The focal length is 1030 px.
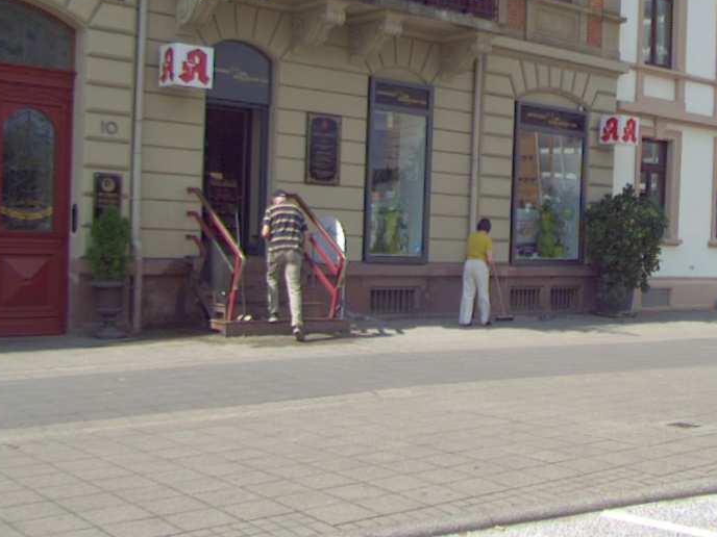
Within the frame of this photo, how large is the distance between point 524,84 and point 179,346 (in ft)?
27.0

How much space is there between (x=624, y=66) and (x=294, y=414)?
42.6 feet

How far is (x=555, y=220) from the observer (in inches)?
729

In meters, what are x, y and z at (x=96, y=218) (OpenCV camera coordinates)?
(-3.20, -0.61, 13.15)

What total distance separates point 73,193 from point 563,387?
22.7 feet

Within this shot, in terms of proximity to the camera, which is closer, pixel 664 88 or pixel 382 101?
pixel 382 101

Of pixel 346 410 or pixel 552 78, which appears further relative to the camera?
pixel 552 78

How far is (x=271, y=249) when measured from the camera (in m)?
12.9

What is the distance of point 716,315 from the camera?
18.8m

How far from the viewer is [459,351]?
12.2 metres

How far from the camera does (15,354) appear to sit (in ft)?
37.2

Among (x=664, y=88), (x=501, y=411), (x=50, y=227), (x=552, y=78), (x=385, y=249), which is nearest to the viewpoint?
(x=501, y=411)

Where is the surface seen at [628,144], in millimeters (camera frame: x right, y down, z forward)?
(5165, -2289, 19296)

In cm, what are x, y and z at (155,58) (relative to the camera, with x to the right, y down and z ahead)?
(-258, -263, 1369)

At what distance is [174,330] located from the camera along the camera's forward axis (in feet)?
45.0

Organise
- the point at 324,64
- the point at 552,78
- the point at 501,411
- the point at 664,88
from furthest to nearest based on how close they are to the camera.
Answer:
1. the point at 664,88
2. the point at 552,78
3. the point at 324,64
4. the point at 501,411

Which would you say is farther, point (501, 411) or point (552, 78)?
point (552, 78)

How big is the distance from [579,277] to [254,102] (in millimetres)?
6997

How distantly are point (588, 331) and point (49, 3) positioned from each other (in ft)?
28.3

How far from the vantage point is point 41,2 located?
12926 millimetres

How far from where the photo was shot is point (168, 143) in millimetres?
13849

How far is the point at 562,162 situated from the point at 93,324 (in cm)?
936

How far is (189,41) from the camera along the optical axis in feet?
45.7
